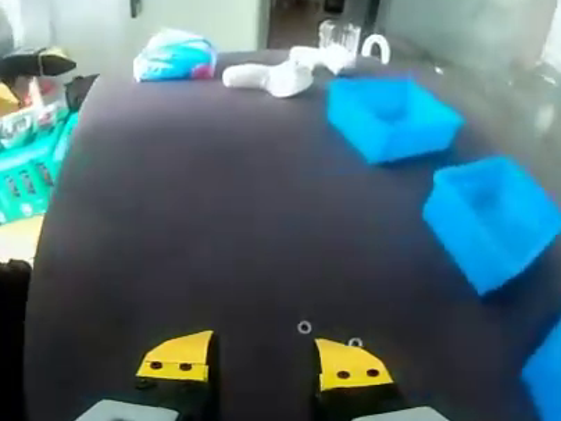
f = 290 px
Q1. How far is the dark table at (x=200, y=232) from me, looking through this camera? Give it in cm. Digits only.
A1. 23.8

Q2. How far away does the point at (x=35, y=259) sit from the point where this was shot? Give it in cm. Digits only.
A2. 19.2

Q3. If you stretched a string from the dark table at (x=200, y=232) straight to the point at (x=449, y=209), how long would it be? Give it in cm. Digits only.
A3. 22.1

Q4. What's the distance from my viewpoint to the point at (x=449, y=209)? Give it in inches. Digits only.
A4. 9.4

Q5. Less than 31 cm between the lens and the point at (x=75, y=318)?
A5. Yes.

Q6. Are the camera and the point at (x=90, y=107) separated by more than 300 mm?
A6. Yes.

